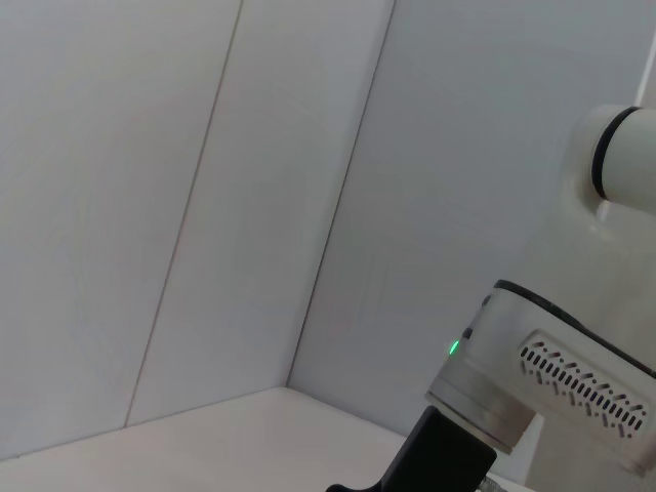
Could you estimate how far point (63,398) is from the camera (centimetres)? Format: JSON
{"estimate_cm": 58}

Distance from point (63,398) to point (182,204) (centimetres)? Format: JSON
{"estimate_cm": 22}

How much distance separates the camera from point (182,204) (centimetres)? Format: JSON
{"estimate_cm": 66}

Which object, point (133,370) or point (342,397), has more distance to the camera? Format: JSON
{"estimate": "point (342,397)"}

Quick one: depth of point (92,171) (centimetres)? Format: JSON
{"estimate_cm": 53}

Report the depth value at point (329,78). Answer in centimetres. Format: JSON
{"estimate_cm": 86}

